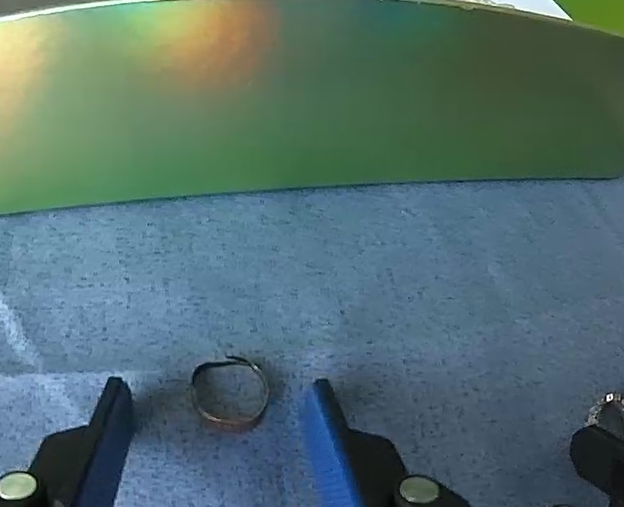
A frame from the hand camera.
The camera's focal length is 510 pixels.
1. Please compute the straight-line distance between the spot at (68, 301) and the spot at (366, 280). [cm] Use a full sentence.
The direct distance between the spot at (68, 301) and the spot at (366, 280) works out to 8.8 cm.
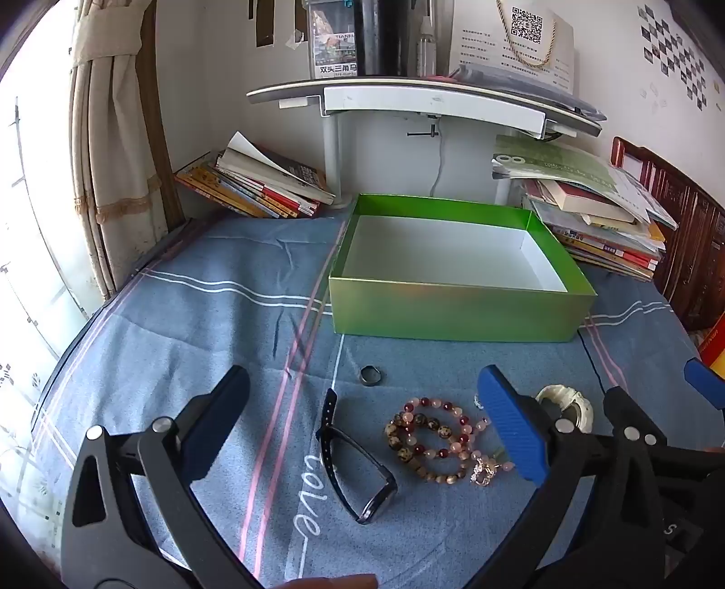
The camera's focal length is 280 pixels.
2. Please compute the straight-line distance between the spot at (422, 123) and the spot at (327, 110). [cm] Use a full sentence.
The direct distance between the spot at (422, 123) and the spot at (327, 110) works out to 31.2 cm.
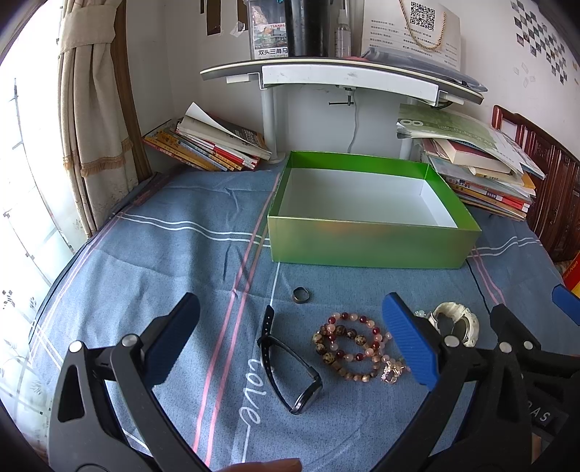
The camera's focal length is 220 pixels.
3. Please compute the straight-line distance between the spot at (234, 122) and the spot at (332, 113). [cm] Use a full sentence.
The direct distance between the spot at (234, 122) and the spot at (332, 113) works out to 26.9 cm.
